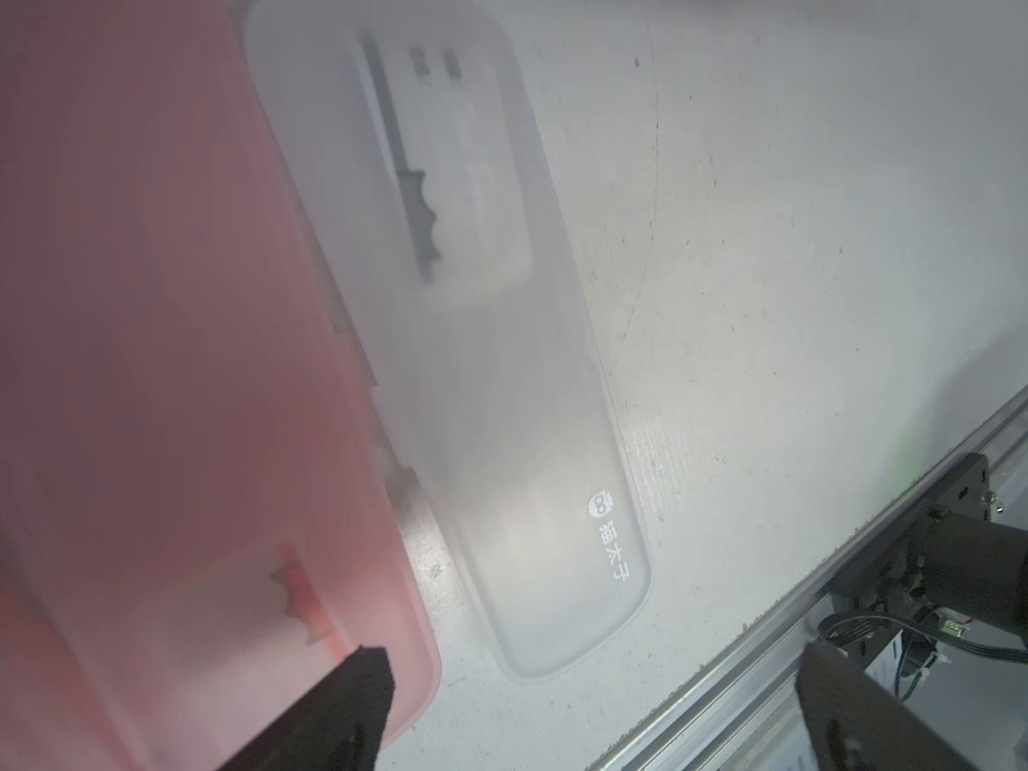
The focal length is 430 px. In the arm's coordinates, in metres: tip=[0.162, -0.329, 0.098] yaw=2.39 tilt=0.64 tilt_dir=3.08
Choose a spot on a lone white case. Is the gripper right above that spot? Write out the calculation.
Lone white case: at (506, 400)
Where the gripper would land: (468, 538)
Gap right in the picture: about 0.016 m
Gap up in the picture: about 0.049 m
Picture right, in the arm's axes = (cos(yaw), sin(yaw)) = (cos(2.39), sin(2.39)) = (-0.731, 0.683)
Picture up, in the arm's axes = (-sin(yaw), cos(yaw)) = (-0.683, -0.731)
Move = gap right * picture right + gap up * picture up = 0.016 * (-0.731, 0.683) + 0.049 * (-0.683, -0.731) = (-0.045, -0.025) m
Target = tip + move = (0.162, -0.329) + (-0.045, -0.025) = (0.117, -0.354) m
Distance to move = sqrt((-0.045)^2 + (-0.025)^2) = 0.051 m
Lined up (within 0.02 m)? 0.051 >= 0.02, so no
